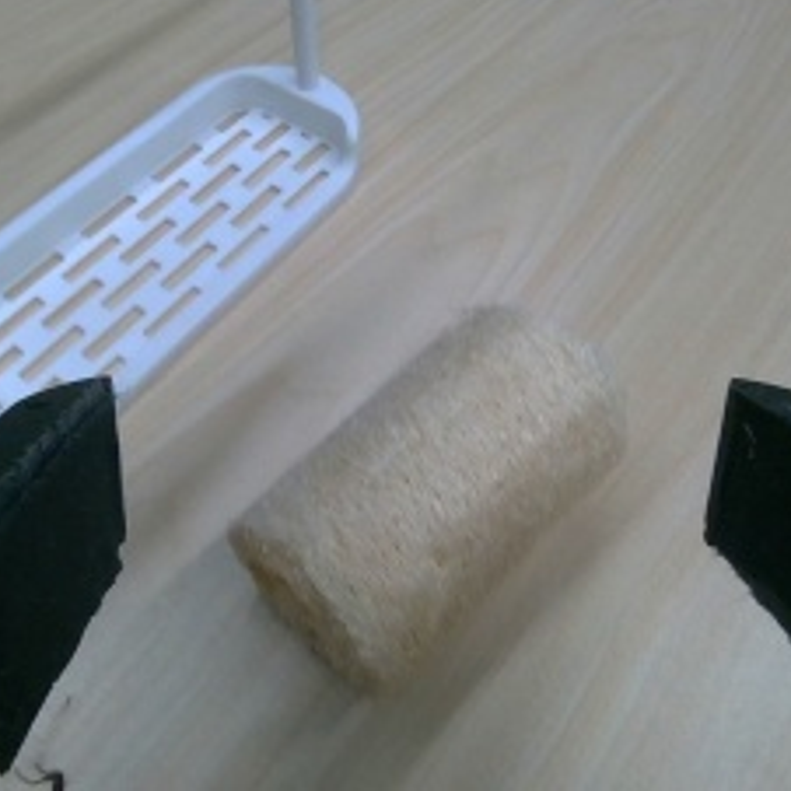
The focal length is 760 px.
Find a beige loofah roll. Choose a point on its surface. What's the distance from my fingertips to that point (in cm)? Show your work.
Where the fingertips would meet: at (414, 421), depth ≈ 11.4 cm
Beige loofah roll: at (397, 519), depth ≈ 14.5 cm
Forward = object depth - fingertip depth = 14.5 - 11.4 = 3.1 cm
Right of the fingertips ≈ -0.1 cm
Down from the fingertips ≈ 2.1 cm
Total distance = √(forward² + right² + down²) = √(3.1² + (-0.1)² + 2.1²) = 3.7 cm
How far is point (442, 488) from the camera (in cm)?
14.8
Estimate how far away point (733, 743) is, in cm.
16.6
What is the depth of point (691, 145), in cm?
27.0
